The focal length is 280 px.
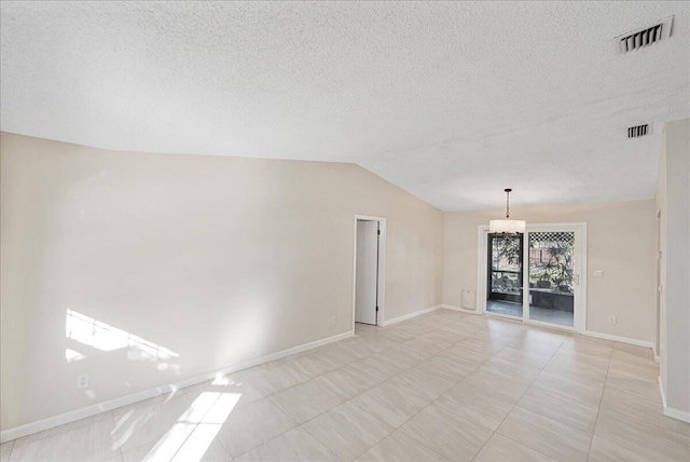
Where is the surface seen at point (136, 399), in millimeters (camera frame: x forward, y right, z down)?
(2686, -1968, 1592)

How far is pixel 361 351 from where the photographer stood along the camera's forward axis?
4.06 m

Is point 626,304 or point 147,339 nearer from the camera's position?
point 147,339

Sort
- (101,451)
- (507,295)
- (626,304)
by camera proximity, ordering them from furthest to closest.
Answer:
(507,295) → (626,304) → (101,451)

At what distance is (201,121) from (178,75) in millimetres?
683

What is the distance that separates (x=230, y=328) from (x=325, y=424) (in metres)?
1.56

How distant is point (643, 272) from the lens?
14.7 feet

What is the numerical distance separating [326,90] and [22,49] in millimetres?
1525

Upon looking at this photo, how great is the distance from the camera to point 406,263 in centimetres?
579

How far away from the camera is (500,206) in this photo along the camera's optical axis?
234 inches

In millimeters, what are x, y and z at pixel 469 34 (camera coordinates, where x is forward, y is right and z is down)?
(1443, 631, -998)

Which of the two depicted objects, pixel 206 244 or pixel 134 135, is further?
pixel 206 244

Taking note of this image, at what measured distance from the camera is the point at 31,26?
1202mm

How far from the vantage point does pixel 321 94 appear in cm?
203

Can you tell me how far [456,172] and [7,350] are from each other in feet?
16.9

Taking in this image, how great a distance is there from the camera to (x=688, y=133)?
8.25 ft

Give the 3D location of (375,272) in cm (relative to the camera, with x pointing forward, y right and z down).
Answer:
(534, 58, 78)

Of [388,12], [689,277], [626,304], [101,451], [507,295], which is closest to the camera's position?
[388,12]

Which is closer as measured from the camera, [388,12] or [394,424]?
[388,12]

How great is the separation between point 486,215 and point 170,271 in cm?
594

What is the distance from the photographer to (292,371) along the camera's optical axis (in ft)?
11.1

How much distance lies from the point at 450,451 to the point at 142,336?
2.88 meters

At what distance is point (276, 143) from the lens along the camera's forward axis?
119 inches
